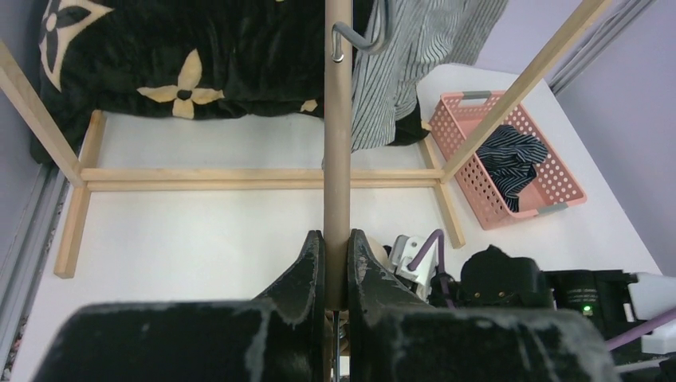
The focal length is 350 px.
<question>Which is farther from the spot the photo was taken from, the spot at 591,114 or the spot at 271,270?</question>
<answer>spot at 591,114</answer>
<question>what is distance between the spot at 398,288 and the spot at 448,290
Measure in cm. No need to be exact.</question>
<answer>36</answer>
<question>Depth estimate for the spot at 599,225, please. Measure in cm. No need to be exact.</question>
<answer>75</answer>
